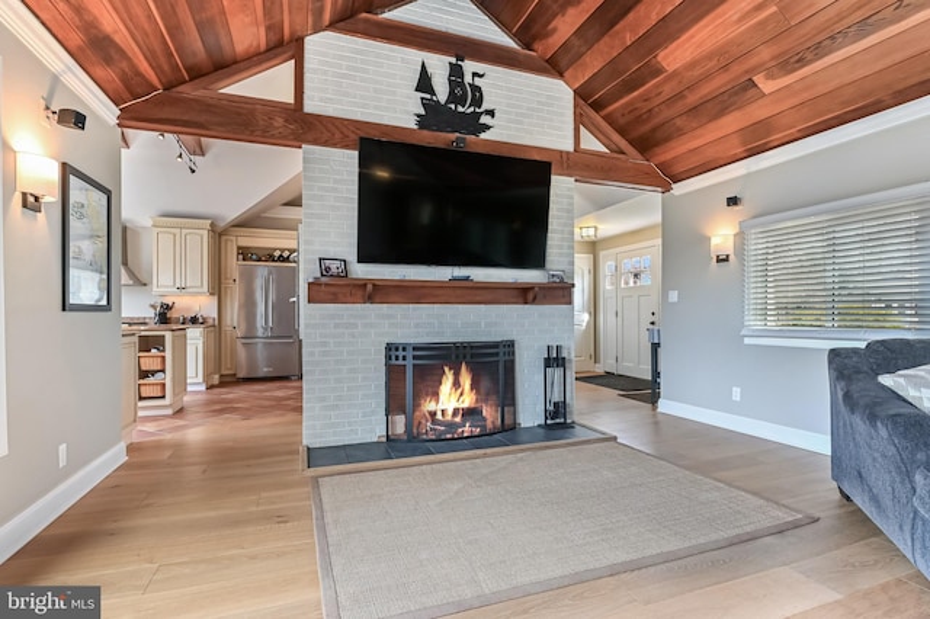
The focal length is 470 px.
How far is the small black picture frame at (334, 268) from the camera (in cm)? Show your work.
Endpoints: (318, 267), (347, 267)
Real size ≈ 21.3 cm
Size in pixels = 347 − 318 = 29 px
Distance = focal length × real size / size in pixels = 470 × 21.3 / 29 = 345.2 cm
